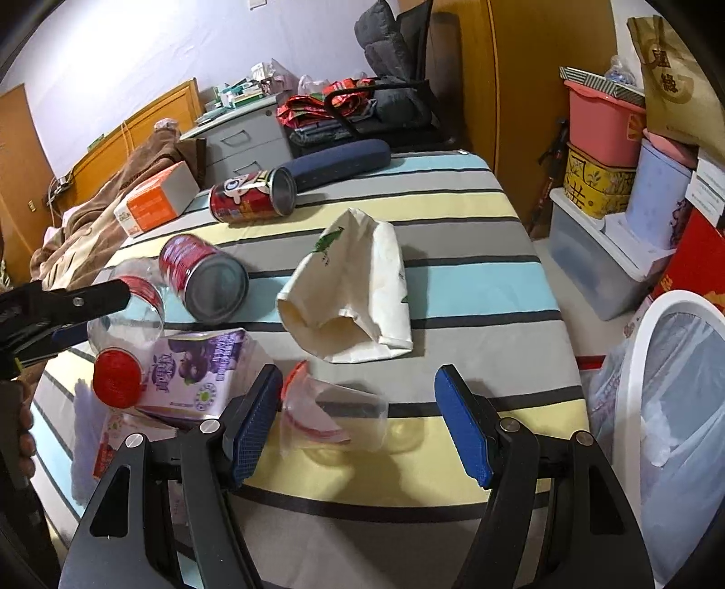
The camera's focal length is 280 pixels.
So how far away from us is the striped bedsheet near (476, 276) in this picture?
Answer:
17.0 centimeters.
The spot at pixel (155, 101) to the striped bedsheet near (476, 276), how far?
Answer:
I get 161.0 centimeters.
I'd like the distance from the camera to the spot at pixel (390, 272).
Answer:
15.9 centimeters.
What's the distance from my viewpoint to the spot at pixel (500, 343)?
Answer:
Close to 13.6 centimeters.
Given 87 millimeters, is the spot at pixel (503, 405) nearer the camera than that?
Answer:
No.
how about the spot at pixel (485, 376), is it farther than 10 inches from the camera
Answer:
No.
